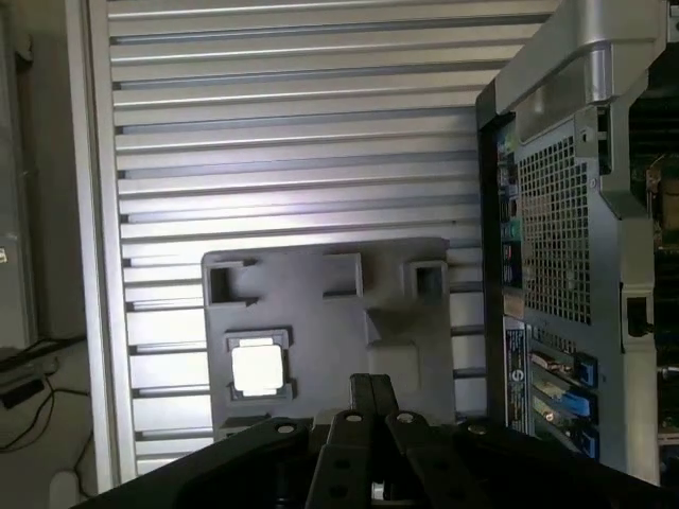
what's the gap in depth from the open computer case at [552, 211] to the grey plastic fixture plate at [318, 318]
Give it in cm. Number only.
9.9
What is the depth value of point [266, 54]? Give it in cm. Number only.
36.4
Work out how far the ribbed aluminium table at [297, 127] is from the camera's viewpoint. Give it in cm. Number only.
36.5
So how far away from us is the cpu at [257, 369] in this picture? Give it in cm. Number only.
34.8
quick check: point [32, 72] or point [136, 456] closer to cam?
point [136, 456]
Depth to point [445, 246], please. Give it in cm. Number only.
36.5
